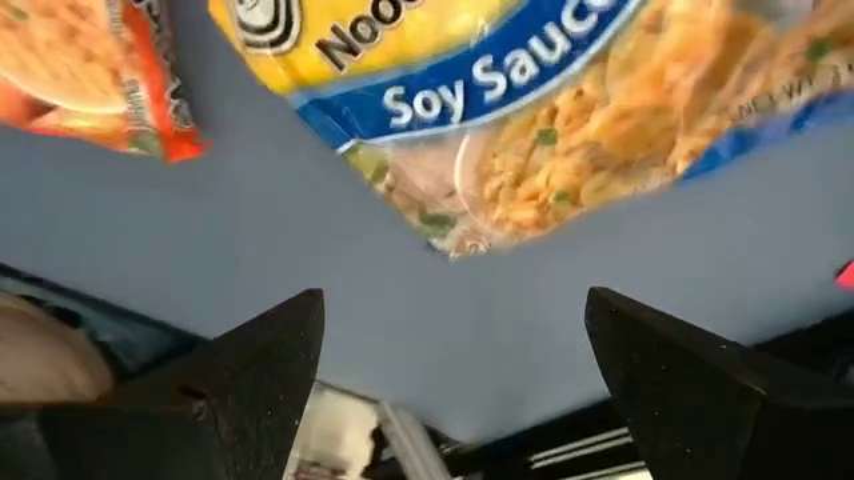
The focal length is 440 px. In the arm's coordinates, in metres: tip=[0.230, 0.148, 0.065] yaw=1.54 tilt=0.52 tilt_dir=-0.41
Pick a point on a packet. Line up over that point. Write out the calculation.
Packet: pixel (514, 111)
Going straight down, the gripper lands at: (485, 220)
Gap right in the image ≈ 0.003 m
Gap up in the image ≈ 0.038 m
Image right, in the arm's axes = (cos(yaw), sin(yaw)) = (cos(1.54), sin(1.54)) = (0.031, 1.000)
Image up, in the arm's axes = (-sin(yaw), cos(yaw)) = (-1.000, 0.031)
Move = gap right × image right + gap up × image up = 0.003 × (0.031, 1.000) + 0.038 × (-1.000, 0.031) = (-0.038, 0.004) m
Target = tip + move = (0.230, 0.148) + (-0.038, 0.004) = (0.192, 0.152) m
Distance to move = √((-0.038)² + 0.004²) = 0.038 m
Lined up already (within 0.02 m)? 0.038 ≥ 0.02, so no
